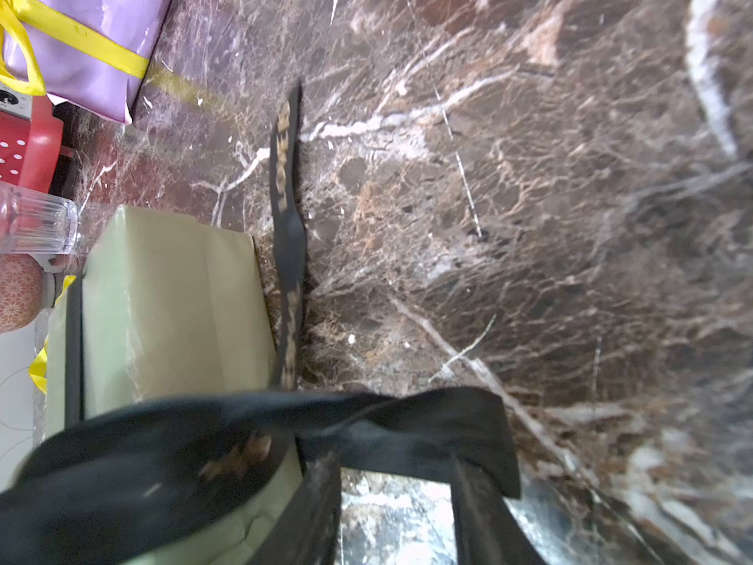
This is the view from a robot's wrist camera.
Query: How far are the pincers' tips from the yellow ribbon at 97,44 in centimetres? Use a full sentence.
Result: The yellow ribbon at 97,44 sits 37.4 cm from the gripper's fingertips.
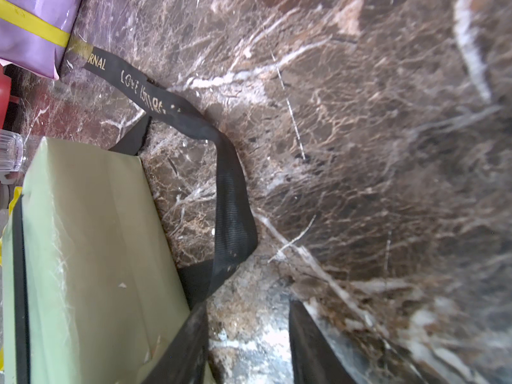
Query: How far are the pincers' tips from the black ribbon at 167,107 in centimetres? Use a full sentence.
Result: The black ribbon at 167,107 sits 14.0 cm from the gripper's fingertips.
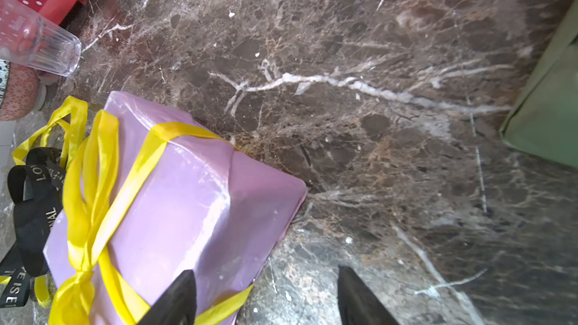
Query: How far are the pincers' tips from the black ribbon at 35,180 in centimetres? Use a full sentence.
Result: The black ribbon at 35,180 sits 39.5 cm from the gripper's fingertips.
